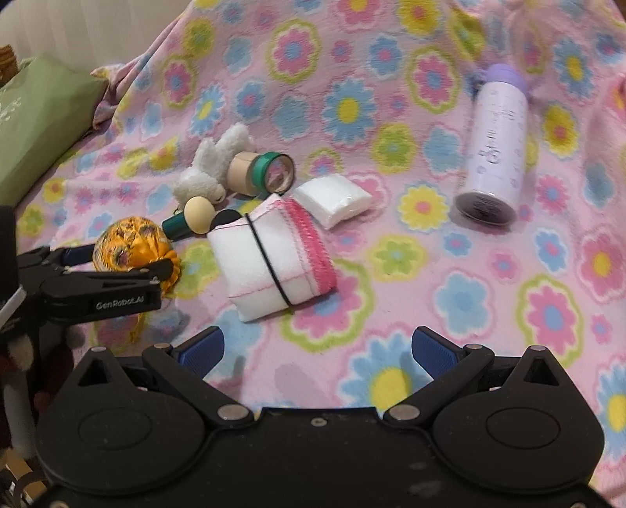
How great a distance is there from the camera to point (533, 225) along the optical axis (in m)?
0.23

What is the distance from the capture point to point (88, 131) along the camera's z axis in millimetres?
381

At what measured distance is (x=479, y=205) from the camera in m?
0.24

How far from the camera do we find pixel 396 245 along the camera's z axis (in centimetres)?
24.8

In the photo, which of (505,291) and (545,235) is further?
(545,235)

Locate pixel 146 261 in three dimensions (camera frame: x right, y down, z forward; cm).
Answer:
(-14.2, 0.2, 20.8)

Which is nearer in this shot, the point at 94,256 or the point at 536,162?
the point at 94,256

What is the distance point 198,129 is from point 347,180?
8.46 inches

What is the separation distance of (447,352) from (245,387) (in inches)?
5.06

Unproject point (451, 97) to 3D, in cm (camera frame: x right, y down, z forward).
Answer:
(14.8, -18.4, 27.3)

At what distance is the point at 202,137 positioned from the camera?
33.5cm

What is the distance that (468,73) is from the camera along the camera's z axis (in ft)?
0.85

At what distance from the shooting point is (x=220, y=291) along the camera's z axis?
236 mm

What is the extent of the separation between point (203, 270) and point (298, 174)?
0.514ft

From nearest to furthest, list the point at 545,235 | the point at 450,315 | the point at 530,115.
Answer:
the point at 450,315, the point at 545,235, the point at 530,115

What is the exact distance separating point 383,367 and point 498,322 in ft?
0.30

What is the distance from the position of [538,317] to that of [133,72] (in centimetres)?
62.4

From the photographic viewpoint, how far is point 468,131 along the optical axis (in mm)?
277

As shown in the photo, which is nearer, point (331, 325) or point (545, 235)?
point (331, 325)

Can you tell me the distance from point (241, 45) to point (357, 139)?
19.7 cm

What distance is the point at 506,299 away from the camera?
193mm

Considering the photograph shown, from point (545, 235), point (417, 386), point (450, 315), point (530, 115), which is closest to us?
point (417, 386)

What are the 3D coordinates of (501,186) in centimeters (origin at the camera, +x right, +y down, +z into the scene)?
(15.2, -6.1, 20.9)
